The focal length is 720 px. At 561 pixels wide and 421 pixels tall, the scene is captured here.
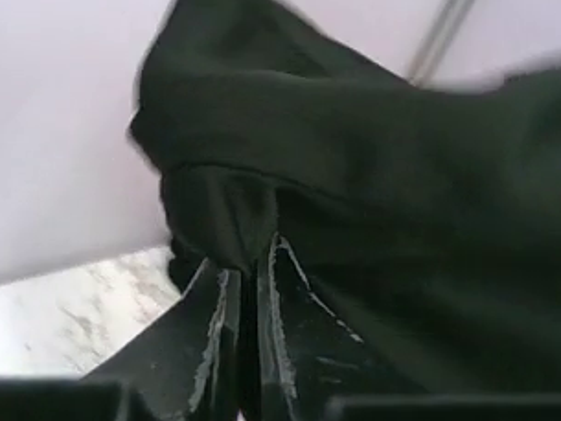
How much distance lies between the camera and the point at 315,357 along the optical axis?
8.7 cm

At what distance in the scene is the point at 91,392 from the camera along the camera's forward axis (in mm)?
34

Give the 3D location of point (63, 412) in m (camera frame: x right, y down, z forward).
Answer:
(-0.010, 0.009, 0.034)

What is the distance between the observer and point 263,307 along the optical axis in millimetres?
106

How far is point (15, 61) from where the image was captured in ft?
2.050

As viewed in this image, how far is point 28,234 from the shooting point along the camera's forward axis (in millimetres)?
800

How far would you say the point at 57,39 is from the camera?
63.4cm

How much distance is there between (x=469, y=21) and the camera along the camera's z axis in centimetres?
95.9

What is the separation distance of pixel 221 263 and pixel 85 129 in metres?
0.645

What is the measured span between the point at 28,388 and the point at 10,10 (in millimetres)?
616

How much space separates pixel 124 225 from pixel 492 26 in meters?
0.537

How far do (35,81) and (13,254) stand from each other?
0.789 feet

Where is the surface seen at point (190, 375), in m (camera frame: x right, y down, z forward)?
(-0.010, 0.018, 0.080)

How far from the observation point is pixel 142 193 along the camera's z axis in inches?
34.20

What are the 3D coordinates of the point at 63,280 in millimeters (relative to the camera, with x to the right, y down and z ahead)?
(-259, 82, 857)

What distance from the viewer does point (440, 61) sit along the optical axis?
1004 millimetres
